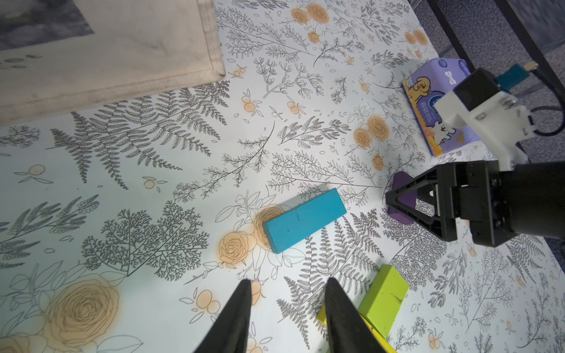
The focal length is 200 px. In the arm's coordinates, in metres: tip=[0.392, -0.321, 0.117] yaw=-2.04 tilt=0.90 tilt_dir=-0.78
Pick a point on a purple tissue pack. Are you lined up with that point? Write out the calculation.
Purple tissue pack: at (442, 74)
Spot straight below the gripper: (246, 274)
Gap right in the image ≈ 0.261 m
Gap up in the image ≈ 0.252 m
Image right, in the arm's axes = (cos(yaw), sin(yaw)) = (cos(-2.04), sin(-2.04)) = (-0.452, -0.892)
Image up, in the arm's axes = (-sin(yaw), cos(yaw)) = (0.892, -0.452)
Move = gap right * image right + gap up * image up = 0.261 * (-0.452, -0.892) + 0.252 * (0.892, -0.452) = (0.107, -0.347) m
Goal = tip + move = (0.392, -0.321) + (0.107, -0.347) = (0.499, -0.668) m
Distance to move = sqrt(0.107^2 + (-0.347)^2) = 0.363 m
Lined up (within 0.02 m)? 0.363 >= 0.02, so no
